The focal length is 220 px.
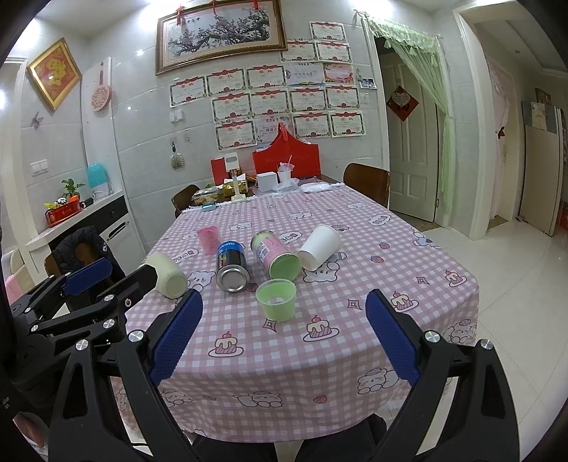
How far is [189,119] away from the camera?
50.76 inches

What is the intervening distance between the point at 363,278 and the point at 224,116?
139.2 cm

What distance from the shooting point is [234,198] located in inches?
41.51

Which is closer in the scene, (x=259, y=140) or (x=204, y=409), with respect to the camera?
(x=204, y=409)

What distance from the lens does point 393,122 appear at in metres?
2.091

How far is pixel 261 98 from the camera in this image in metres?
1.311

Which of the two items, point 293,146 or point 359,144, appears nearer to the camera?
point 293,146

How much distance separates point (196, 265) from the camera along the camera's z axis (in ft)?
1.722

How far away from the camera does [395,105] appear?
6.430 feet

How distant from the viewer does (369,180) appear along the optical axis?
1046 mm

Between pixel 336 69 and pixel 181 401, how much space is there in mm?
1906

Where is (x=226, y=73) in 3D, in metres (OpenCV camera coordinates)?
(-0.394, -1.097, 1.193)

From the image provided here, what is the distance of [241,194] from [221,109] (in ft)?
2.274

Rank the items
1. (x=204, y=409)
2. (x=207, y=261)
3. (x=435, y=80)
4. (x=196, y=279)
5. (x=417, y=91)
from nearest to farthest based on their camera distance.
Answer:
(x=204, y=409) → (x=196, y=279) → (x=207, y=261) → (x=435, y=80) → (x=417, y=91)

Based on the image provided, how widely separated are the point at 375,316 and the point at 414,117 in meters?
2.566

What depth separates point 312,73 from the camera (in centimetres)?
127.2

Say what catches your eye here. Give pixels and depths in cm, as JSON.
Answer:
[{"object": "white paper cup", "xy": [319, 247], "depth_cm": 43.9}, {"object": "pink cup", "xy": [208, 239], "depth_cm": 55.2}]

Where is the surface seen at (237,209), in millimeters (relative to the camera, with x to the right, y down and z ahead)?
(-194, -91, 914)
